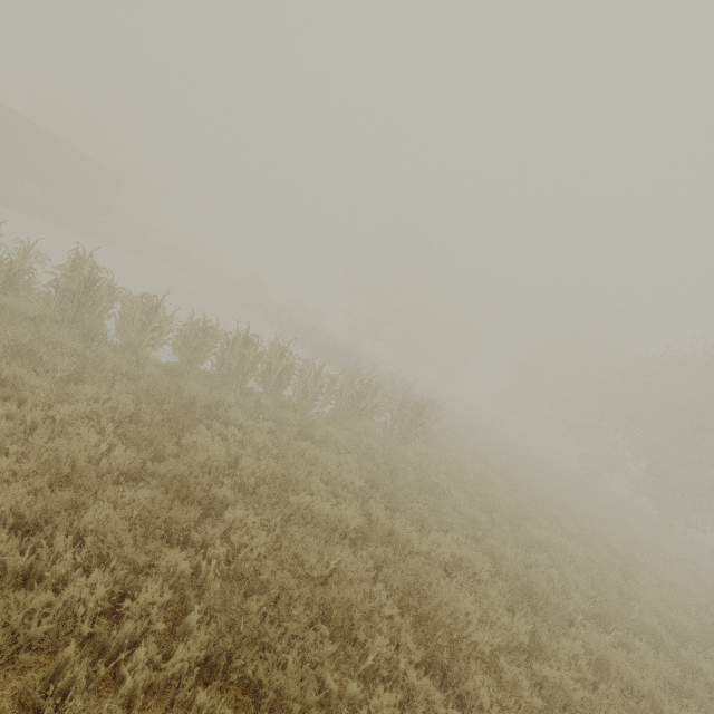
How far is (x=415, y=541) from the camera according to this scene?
18.5ft

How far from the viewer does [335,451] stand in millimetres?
8203

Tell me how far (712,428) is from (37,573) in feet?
94.8

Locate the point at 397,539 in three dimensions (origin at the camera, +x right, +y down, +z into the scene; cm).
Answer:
(68, 304, 595)

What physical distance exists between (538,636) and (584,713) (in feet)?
4.32

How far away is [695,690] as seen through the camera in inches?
210

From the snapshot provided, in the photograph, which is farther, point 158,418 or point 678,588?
point 678,588

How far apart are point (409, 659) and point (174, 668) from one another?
2492 millimetres

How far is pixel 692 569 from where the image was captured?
14422 millimetres

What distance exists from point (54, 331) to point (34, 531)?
4.71 m

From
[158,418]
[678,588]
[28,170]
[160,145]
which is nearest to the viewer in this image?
[158,418]

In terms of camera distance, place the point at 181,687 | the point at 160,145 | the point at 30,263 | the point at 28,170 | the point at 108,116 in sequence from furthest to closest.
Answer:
the point at 160,145 > the point at 108,116 > the point at 28,170 > the point at 30,263 > the point at 181,687

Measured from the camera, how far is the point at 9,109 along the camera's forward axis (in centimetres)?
2227

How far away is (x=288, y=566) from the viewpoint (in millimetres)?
4203

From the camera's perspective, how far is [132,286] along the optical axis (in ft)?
65.6

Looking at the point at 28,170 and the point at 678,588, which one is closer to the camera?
the point at 678,588

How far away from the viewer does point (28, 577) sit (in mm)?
3016

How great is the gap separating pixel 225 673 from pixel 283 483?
2.61 metres

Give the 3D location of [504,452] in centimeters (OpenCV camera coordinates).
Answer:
(835, 539, 2016)

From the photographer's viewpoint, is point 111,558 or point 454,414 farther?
point 454,414
